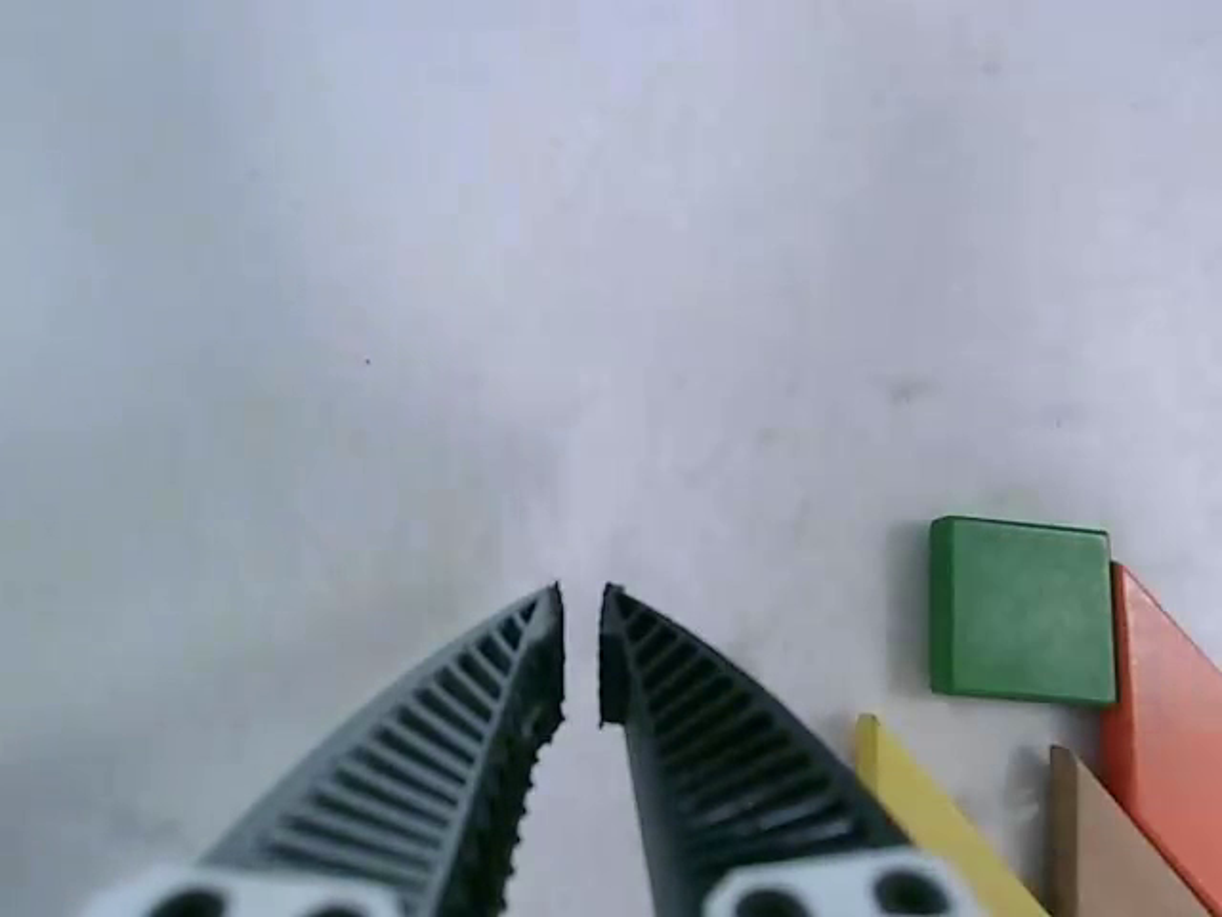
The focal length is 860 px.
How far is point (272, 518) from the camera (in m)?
0.161
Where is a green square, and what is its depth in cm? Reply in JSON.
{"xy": [1020, 593], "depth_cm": 16.7}
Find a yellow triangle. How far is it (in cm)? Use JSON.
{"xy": [940, 830], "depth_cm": 15.1}
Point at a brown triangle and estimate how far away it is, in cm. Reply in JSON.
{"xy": [1110, 874], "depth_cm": 15.6}
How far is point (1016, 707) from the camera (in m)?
0.168
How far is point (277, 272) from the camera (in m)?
0.170
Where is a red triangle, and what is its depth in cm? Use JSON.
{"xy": [1165, 725], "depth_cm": 16.4}
